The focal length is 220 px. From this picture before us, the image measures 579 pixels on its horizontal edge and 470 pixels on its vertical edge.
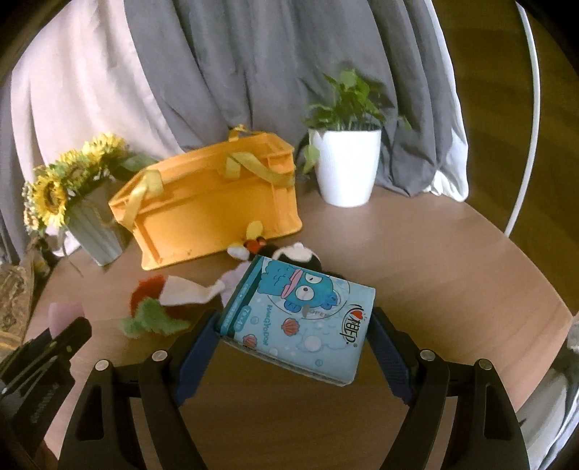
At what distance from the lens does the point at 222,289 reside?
9.08 inches

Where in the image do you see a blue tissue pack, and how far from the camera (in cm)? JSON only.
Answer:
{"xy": [300, 318], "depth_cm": 10.1}

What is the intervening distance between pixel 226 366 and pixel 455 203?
549 millimetres

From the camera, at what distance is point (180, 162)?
389 mm

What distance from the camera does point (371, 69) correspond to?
12.64 inches

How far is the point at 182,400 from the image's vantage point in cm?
5.8

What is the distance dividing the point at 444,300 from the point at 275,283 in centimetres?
24.4

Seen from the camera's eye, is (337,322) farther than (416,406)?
Yes

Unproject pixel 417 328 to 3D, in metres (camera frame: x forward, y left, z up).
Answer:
(0.214, -0.142, -0.092)

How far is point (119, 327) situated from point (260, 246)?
252 mm

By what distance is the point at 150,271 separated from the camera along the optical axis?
0.331 m

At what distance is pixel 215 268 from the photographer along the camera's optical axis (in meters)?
0.320

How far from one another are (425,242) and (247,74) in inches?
18.64

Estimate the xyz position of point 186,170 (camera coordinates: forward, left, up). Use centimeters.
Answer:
(40.1, 21.9, 16.1)

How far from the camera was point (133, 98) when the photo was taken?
1.044 ft

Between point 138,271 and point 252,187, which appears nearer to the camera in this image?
point 252,187

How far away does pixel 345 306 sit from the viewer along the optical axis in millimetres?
104

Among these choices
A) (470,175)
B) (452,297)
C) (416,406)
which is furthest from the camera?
(470,175)

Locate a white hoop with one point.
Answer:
(533, 140)
